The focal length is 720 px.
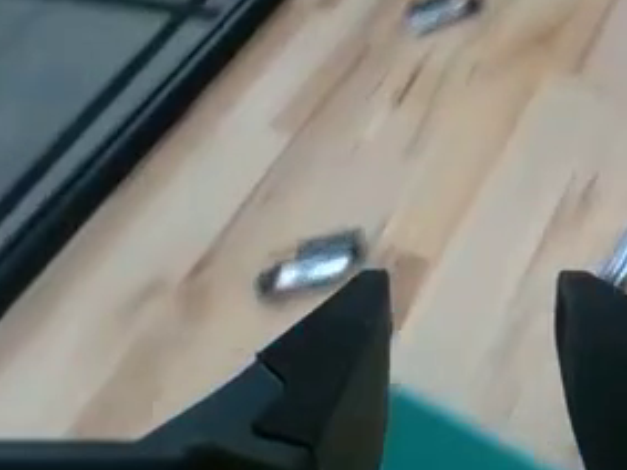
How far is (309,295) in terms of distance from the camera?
38.9cm

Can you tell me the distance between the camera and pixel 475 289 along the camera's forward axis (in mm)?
356

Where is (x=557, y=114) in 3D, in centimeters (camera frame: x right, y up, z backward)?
(14.5, 7.2, -40.9)

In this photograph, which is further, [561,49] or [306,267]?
[561,49]

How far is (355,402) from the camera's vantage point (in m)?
0.078

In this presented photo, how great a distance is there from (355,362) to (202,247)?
368 millimetres

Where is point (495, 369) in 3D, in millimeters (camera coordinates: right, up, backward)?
(84, -62, -328)

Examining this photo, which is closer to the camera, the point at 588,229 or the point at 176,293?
the point at 588,229

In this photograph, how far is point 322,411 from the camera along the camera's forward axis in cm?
6.7

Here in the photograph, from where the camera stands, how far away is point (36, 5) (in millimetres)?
2985

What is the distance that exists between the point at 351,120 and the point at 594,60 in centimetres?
15.9

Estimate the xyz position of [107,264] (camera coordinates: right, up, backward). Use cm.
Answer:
(-12.2, -1.7, -45.6)

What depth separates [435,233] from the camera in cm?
38.7

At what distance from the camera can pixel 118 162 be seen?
1.644 feet

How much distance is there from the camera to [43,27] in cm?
284.3

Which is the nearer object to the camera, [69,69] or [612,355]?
[612,355]

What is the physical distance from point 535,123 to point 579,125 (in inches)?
1.03

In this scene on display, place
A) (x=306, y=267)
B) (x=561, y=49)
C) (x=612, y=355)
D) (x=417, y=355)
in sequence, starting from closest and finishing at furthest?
(x=612, y=355)
(x=417, y=355)
(x=306, y=267)
(x=561, y=49)

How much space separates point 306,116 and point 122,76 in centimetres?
209.9

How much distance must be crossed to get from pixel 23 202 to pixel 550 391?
208.8 centimetres

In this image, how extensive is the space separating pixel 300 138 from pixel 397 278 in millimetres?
137

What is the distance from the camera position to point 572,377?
0.095 meters

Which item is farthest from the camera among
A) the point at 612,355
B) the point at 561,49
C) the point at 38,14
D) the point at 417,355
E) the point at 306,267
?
the point at 38,14
